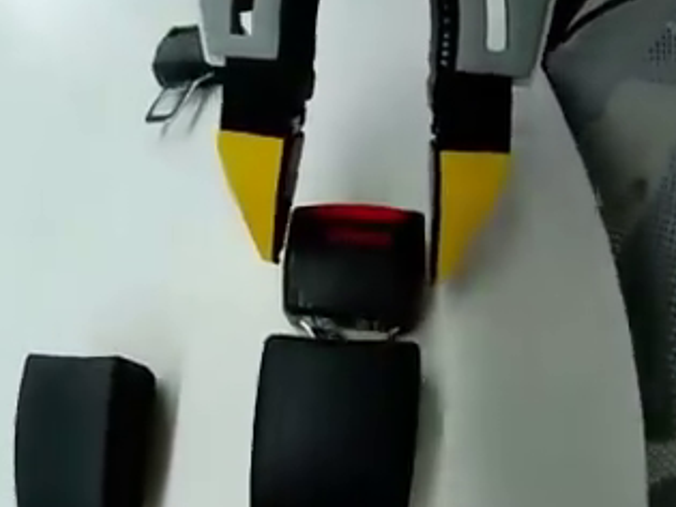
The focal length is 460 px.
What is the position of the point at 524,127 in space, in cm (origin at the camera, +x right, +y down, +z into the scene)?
(9.8, -6.7, 21.9)

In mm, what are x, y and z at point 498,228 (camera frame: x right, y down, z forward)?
(70, -12, 189)

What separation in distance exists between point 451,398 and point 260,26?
0.454 feet

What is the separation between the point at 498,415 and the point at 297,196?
126mm

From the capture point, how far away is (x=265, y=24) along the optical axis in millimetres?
118

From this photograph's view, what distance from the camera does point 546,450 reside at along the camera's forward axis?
0.142 metres

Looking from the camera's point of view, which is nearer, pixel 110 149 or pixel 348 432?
pixel 348 432

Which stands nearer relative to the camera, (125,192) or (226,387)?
(226,387)

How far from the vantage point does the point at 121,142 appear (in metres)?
0.239

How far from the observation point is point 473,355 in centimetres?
16.3

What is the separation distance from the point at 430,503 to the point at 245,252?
12.5cm

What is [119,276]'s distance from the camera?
19.2 centimetres

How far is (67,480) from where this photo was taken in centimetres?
12.1

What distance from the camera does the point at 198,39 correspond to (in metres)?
0.241

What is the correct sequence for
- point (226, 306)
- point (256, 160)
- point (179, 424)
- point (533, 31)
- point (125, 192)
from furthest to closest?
1. point (125, 192)
2. point (226, 306)
3. point (179, 424)
4. point (256, 160)
5. point (533, 31)

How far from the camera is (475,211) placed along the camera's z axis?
13.5 centimetres

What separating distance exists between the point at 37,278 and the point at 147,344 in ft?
0.273

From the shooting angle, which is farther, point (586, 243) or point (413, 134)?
point (413, 134)

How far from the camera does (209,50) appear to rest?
123 mm

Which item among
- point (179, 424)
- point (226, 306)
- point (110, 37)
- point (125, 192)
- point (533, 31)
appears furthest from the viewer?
point (110, 37)

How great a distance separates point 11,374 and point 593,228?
0.927 feet

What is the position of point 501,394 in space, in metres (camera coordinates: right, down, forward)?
(0.061, 0.050, 0.154)
